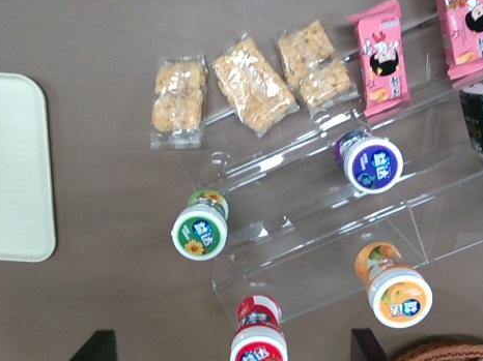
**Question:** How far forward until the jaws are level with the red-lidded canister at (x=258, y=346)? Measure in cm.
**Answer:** 20.8 cm.

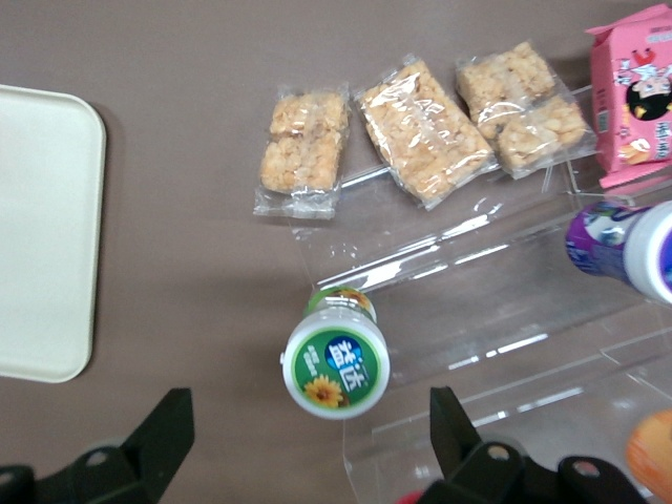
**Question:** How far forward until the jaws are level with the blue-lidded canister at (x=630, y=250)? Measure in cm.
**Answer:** 5.9 cm.

